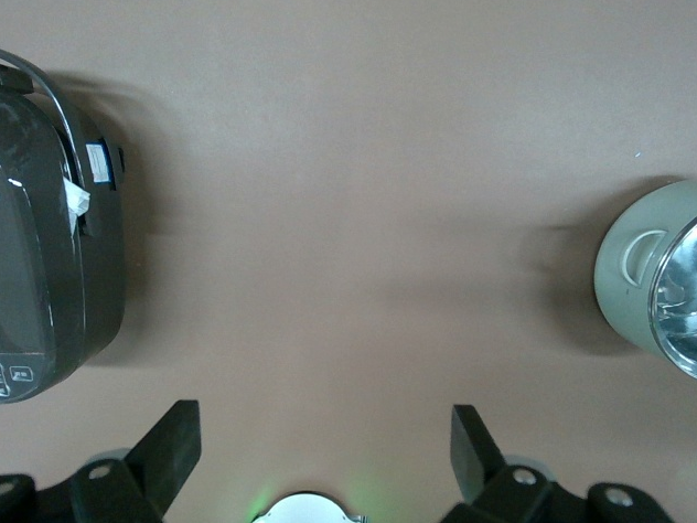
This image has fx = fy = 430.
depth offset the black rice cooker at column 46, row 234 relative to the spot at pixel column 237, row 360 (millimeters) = -210
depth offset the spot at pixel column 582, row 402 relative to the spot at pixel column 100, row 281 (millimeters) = 157
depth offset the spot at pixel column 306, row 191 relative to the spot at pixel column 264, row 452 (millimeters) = -95
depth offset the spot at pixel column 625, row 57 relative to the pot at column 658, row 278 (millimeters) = 74
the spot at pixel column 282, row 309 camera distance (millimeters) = 637
